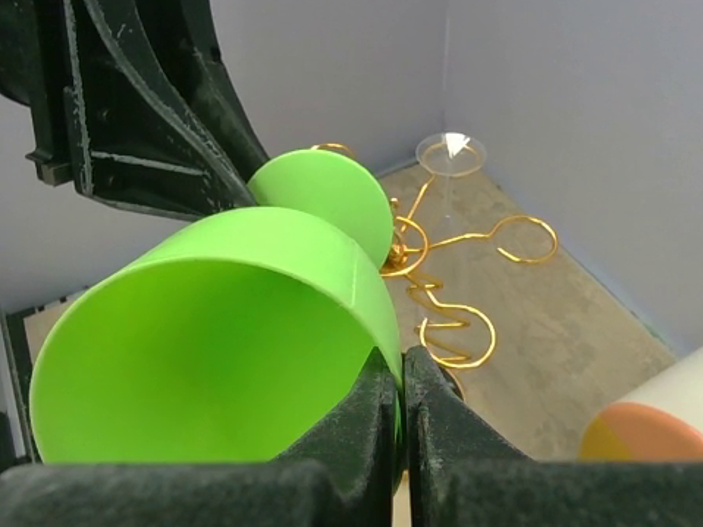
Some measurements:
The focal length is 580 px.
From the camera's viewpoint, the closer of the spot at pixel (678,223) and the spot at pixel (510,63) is the spot at pixel (678,223).
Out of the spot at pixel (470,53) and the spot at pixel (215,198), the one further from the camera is the spot at pixel (470,53).
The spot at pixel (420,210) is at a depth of 89.5 cm.
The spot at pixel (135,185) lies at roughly 26.9 cm from the camera.
